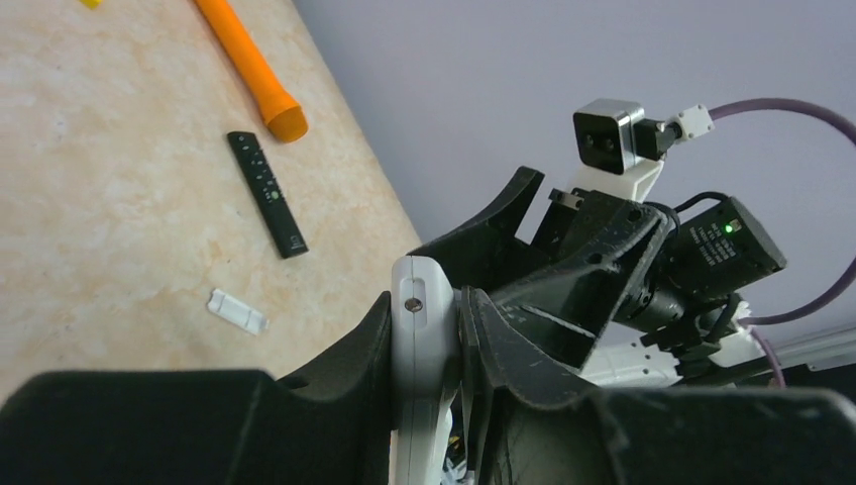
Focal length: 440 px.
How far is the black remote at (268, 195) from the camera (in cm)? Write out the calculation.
Real span: about 14.9 cm
Edge pixels: (239, 131), (295, 254)
Apparent span = sqrt((295 - 239)^2 + (254 - 131)^2) = 135 px
Depth = focal length * real span / apparent span = 440 * 14.9 / 135 = 48.6 cm
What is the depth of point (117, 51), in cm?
40.1
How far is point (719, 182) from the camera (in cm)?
70.0
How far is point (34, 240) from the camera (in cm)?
28.5
